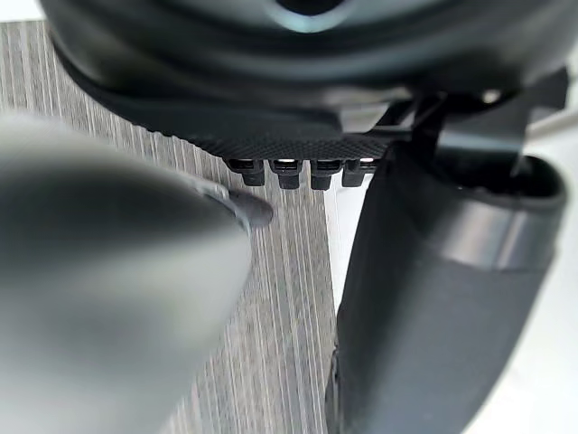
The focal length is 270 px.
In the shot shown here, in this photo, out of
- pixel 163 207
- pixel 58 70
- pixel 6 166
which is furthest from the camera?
pixel 58 70

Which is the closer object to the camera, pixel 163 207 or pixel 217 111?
pixel 217 111

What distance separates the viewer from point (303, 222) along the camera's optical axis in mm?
592

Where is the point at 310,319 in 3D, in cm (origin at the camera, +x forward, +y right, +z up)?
(60.5, 1.8, -19.8)

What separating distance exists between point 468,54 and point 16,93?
0.799m

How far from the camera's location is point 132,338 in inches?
2.64

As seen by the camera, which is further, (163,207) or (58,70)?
(58,70)

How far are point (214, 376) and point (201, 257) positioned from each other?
1.905 feet

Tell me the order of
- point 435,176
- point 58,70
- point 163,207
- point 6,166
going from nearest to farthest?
point 435,176
point 6,166
point 163,207
point 58,70

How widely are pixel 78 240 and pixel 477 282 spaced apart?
81mm

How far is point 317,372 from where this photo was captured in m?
0.608

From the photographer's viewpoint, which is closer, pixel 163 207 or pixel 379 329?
pixel 379 329

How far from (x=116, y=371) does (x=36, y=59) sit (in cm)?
76.3

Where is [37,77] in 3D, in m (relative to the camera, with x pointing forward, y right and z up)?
(0.518, -0.528, 0.307)

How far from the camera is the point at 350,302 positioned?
0.208 feet

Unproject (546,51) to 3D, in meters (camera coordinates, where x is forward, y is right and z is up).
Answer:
(0.038, 0.036, 0.026)

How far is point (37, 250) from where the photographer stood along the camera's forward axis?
5.5cm

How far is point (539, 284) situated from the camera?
1.63 inches

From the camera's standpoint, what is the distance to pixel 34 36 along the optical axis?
1.680 feet

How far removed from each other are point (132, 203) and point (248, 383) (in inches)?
24.61

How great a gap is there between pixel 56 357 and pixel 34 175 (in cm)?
4.5

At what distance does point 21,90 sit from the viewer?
1.688 ft

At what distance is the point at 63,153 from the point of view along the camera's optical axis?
74 millimetres
